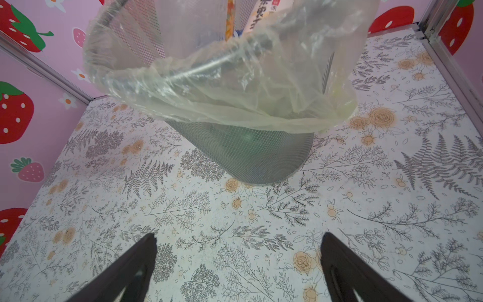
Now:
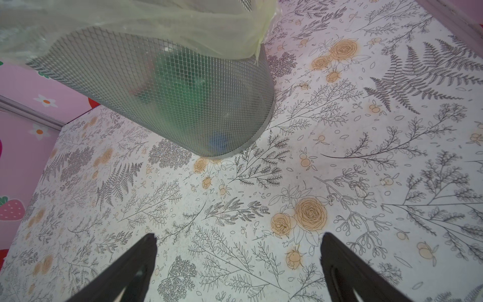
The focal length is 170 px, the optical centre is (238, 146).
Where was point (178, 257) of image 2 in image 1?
[202, 265]
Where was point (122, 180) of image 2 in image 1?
[151, 176]
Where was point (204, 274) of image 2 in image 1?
[226, 287]
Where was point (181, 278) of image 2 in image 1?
[204, 284]
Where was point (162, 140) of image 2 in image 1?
[196, 148]
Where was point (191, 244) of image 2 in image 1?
[216, 257]
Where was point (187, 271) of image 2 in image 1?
[210, 280]
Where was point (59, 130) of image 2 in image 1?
[87, 104]
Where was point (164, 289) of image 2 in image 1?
[186, 290]
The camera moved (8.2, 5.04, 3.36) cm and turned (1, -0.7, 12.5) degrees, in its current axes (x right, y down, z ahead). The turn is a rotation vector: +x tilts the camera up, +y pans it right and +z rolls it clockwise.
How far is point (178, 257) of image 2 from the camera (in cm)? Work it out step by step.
Same point in image 1: (202, 265)
Lens distortion: small, but non-square pixels can throw off triangulation
Estimated depth ≈ 27.4 cm
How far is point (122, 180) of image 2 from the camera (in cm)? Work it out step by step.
Same point in image 1: (151, 176)
Lens distortion: small
Corrected for the turn = (151, 176) rotated by (-1, 0.7, -12.5) degrees = (162, 197)
Parallax in x = 162 - 122 = 40 px
Pixels from centre = 162 - 238 = -76 px
Depth = (focal length · move right - pixels from centre · move ahead) / parallax = (170 · 8.2 - (-76) · 3.36) / 40 = (1394 - (-255.36)) / 40 = 1649.36 / 40 = 41.2 cm
